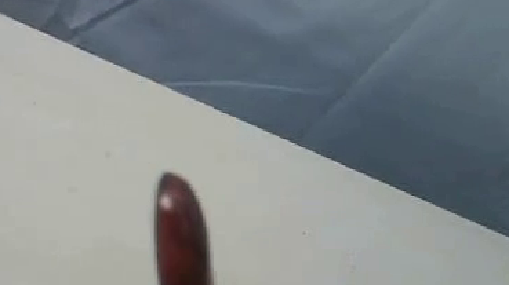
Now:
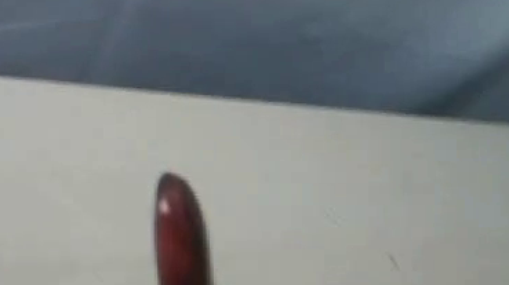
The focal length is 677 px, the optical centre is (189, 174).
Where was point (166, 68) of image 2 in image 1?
[361, 161]
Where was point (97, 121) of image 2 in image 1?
[332, 187]
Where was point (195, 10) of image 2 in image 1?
[413, 111]
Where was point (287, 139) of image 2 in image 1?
[498, 260]
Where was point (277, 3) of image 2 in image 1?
[494, 125]
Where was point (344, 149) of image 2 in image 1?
out of view
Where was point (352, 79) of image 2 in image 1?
out of view
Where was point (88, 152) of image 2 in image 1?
[327, 213]
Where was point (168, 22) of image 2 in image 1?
[383, 117]
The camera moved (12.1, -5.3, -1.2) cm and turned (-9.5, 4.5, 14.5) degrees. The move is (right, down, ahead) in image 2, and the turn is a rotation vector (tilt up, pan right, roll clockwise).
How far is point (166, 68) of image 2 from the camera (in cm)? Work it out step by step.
Same point in image 1: (361, 161)
Lens distortion: small
Without the rotation = (361, 161) rotated by (9.5, -4.5, -14.5) degrees = (286, 13)
Parallax in x = 286 - 166 = 120 px
Pixels from centre = 286 - 189 = 97 px
Depth = (focal length * move right - pixels from centre * move ahead) / parallax = (677 * 12.1 - 97 * (-1.2)) / 120 = (8191.7 - (-116.4)) / 120 = 8308.1 / 120 = 69.2 cm
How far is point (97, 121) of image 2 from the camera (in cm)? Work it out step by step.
Same point in image 1: (332, 187)
Lens distortion: small
Without the rotation = (332, 187) rotated by (9.5, -4.5, -14.5) degrees = (264, 46)
Parallax in x = 264 - 97 = 167 px
Pixels from centre = 264 - 189 = 75 px
Depth = (focal length * move right - pixels from centre * move ahead) / parallax = (677 * 12.1 - 75 * (-1.2)) / 167 = (8191.7 - (-90)) / 167 = 8281.7 / 167 = 49.6 cm
